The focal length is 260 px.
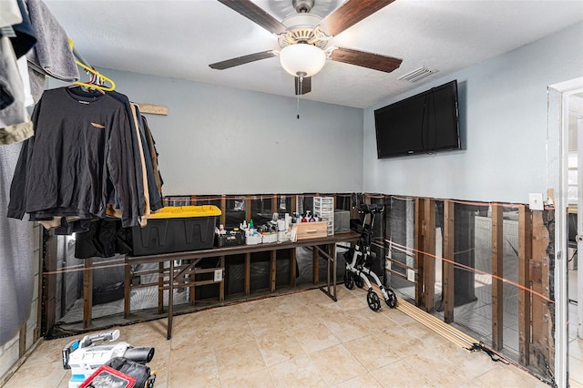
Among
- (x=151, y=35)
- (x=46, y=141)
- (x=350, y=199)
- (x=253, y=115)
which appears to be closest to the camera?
(x=46, y=141)

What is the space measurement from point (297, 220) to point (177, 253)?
1.36 meters

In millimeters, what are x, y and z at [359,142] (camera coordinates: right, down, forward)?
(1059, -803, 3996)

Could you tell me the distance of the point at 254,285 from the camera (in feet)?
10.9

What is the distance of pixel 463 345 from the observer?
7.62ft

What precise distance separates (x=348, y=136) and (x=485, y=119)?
177 centimetres

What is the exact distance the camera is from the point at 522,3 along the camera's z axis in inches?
65.5

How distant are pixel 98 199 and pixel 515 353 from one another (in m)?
3.48

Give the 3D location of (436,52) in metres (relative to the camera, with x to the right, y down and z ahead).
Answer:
(1.31, -1.27, 2.30)

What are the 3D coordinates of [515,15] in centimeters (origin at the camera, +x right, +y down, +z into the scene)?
(155, -124, 178)

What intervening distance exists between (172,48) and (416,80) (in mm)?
2556

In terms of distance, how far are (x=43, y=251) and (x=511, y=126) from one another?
173 inches

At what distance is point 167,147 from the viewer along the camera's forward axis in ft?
9.57

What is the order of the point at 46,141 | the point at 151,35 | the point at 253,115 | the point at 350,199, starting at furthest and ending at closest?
the point at 350,199, the point at 253,115, the point at 151,35, the point at 46,141

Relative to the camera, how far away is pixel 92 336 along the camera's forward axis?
1.58 meters

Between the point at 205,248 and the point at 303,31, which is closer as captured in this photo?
the point at 303,31

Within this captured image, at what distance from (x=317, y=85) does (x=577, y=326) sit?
3694 millimetres

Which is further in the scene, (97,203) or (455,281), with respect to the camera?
(455,281)

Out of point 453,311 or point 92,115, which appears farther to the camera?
point 453,311

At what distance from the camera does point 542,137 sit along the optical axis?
205 cm

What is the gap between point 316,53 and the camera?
63.8 inches

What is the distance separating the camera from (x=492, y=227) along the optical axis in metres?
2.36

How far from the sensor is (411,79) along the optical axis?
2.88m
